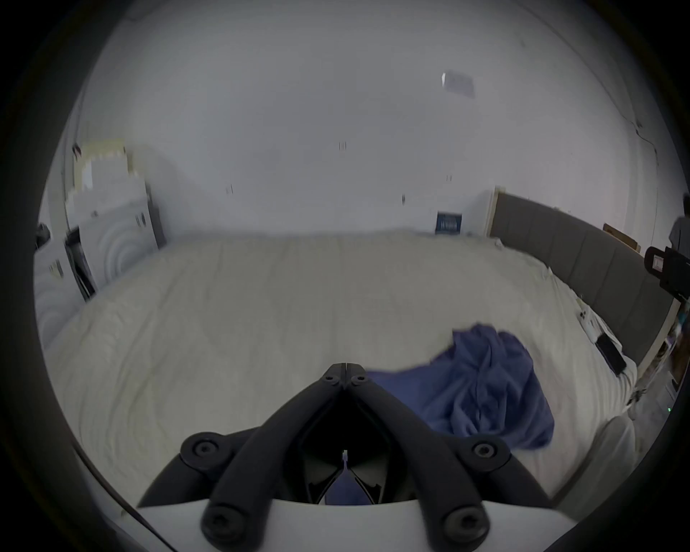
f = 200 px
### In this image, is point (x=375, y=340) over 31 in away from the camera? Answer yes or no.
no

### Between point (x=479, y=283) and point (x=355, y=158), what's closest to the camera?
point (x=479, y=283)

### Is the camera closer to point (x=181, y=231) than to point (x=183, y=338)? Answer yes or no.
no

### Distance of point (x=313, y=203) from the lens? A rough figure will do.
41 in

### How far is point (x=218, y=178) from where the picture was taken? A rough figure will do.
37 in

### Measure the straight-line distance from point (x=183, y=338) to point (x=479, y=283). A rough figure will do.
33 in

